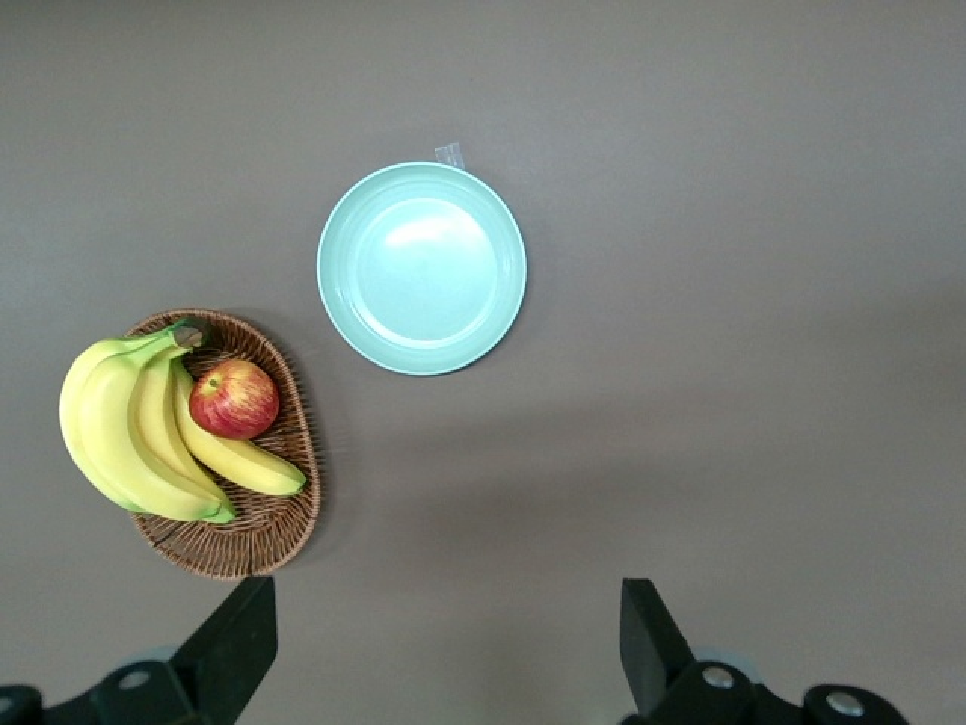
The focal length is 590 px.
Q1. vertical offset of the plate seen at [420, 248] from the tool axis in the gripper's own frame in centimetres? A rough figure will do. Spell it out.
A1. up by fourteen centimetres

Q2. Relative to the gripper, how far over to the left or right is the plate seen at [420, 248] in centimetres? A rough figure will do. Spell it out.
A2. left by six centimetres

Q3. The plate seen at [420, 248]: still ahead of the fingertips after they advance 90 centimetres in the direction they face? Write 1 for yes and 0 for no.
A3. 0

Q4. How far forward must the end effector still travel before its fingertips come level with the red apple in centimetres? A rough figure will do. Spell it out.
A4. thirty-six centimetres

Q5. If you want to line up with the red apple, is it a left or a right move?
A5. left

